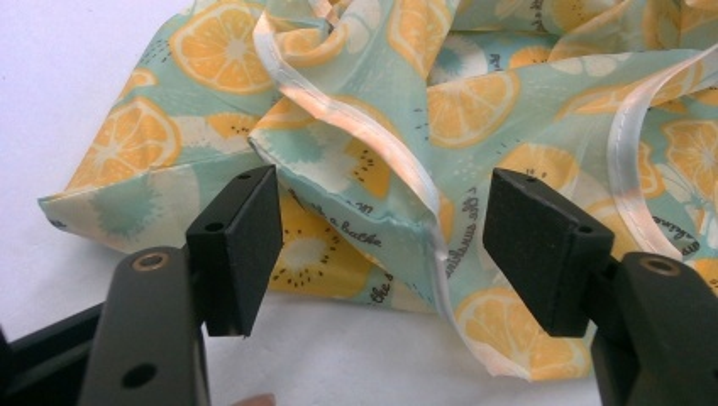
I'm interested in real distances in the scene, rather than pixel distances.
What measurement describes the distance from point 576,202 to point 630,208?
0.58 inches

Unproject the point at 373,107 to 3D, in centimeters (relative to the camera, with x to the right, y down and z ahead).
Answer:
(0.4, -2.8, 10.8)

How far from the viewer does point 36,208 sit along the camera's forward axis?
0.136 meters

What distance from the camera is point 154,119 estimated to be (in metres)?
0.132

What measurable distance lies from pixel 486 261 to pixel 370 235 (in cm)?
4.7

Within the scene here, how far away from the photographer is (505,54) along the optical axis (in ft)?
0.698

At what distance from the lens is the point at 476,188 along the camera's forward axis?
0.123 metres

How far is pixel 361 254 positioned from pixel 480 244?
0.041 metres

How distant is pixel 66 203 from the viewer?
4.30 inches

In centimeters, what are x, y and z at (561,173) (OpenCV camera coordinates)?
(6.6, -1.0, 11.9)

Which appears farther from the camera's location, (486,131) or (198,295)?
(486,131)

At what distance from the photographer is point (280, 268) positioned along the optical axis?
0.124 m

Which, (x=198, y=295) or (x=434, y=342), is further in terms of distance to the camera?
(x=434, y=342)

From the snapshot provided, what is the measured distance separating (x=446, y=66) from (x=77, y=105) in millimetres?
180

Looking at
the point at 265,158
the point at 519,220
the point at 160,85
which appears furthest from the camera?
the point at 160,85

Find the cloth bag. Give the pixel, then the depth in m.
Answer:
(473, 102), 0.143 m

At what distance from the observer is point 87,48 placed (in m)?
0.175

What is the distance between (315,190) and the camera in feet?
0.365
